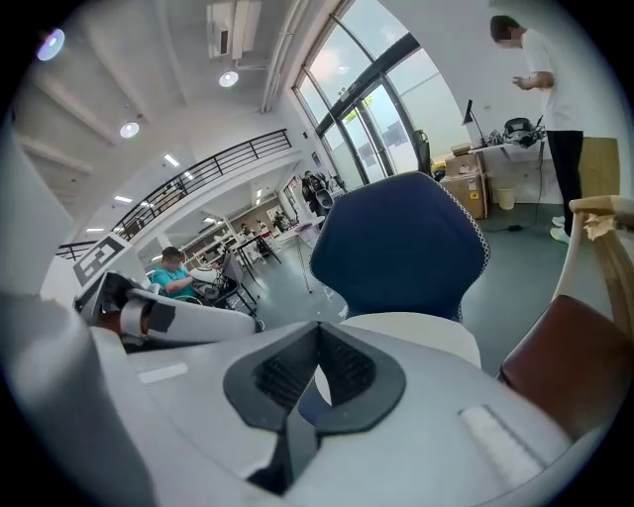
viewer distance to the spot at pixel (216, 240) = 13 ft.
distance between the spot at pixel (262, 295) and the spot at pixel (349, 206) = 7 ft.
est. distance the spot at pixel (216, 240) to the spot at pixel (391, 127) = 17 ft.
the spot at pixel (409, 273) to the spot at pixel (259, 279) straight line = 9 ft.
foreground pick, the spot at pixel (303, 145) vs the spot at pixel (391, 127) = The spot at pixel (391, 127).
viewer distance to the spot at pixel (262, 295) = 7 ft.
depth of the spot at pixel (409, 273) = 1 ft.
